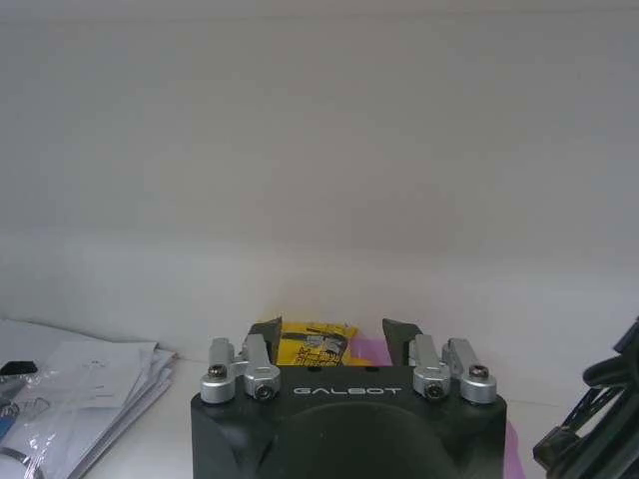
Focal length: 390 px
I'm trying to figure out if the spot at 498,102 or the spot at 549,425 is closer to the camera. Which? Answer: the spot at 498,102
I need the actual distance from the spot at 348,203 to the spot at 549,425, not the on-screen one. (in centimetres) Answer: roughly 27.0 cm
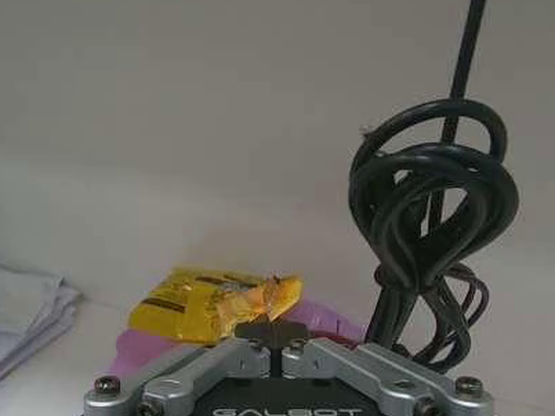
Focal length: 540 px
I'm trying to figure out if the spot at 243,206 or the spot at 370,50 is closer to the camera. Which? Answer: the spot at 370,50
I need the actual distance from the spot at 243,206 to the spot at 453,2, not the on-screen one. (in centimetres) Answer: roughly 22.1 cm
